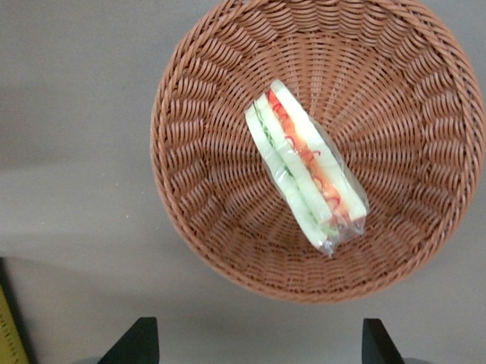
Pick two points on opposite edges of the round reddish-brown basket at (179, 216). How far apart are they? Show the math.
Physical size ≈ 28.9 cm
Edges: (150, 147), (484, 147)
Size in pixels = 484 - 150 = 334 px
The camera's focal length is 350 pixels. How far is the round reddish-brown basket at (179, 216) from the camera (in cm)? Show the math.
Distance = focal length * physical size / size in pixels = 350 * 28.9 / 334 = 30.3 cm
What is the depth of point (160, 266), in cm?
41.5
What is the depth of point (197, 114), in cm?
32.9
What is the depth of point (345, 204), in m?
0.249
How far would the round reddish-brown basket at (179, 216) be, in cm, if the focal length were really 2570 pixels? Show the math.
Distance = focal length * physical size / size in pixels = 2570 * 28.9 / 334 = 222.4 cm
